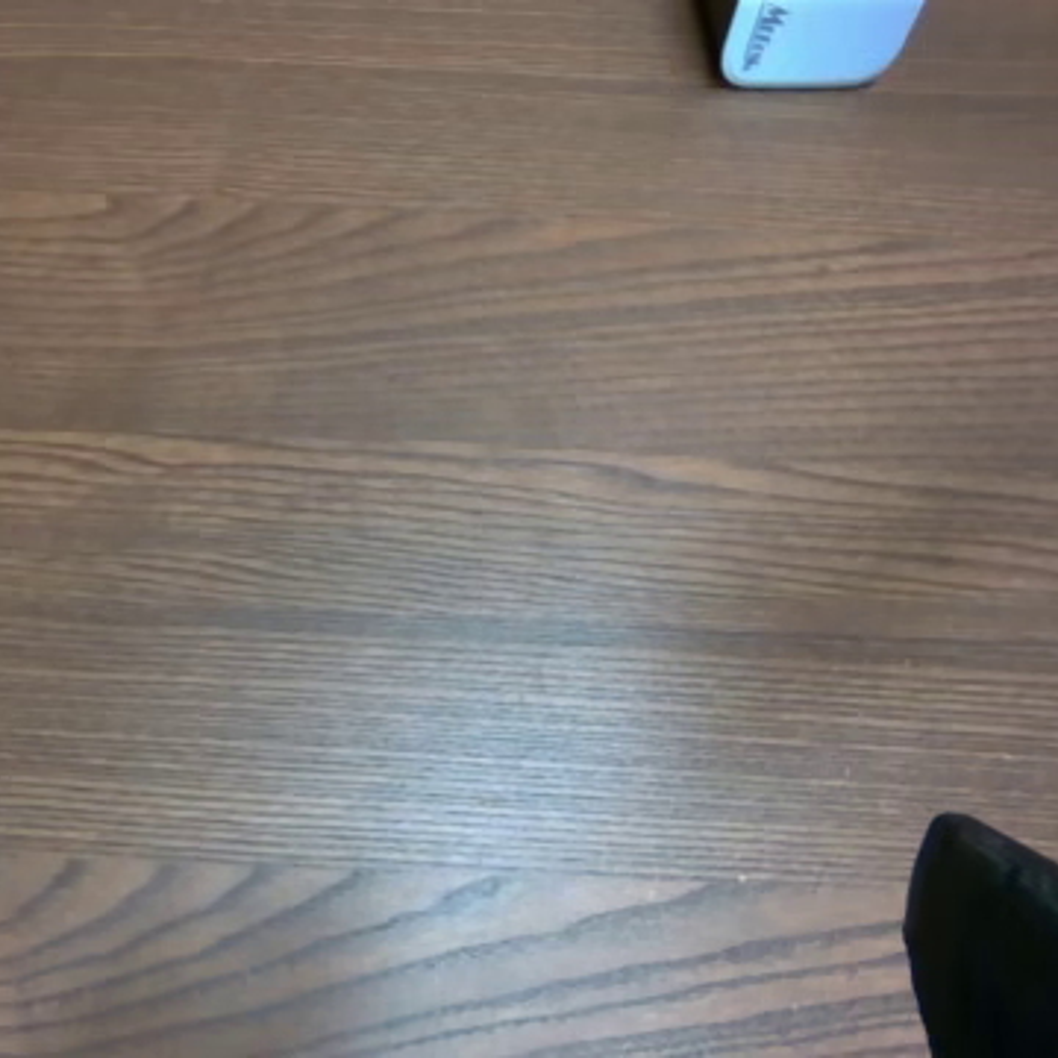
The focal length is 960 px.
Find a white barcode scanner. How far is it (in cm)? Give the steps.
Pixel: (794, 42)
Edge pixels: (721, 44), (906, 44)
Size in the image = 906 - 721 = 185 px
True size ≈ 9.0 cm
Distance from the camera = focal length * true size / size in the image = 960 * 9.0 / 185 = 46.7 cm
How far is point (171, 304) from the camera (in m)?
0.410
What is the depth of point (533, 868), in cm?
32.3
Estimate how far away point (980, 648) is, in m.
0.360
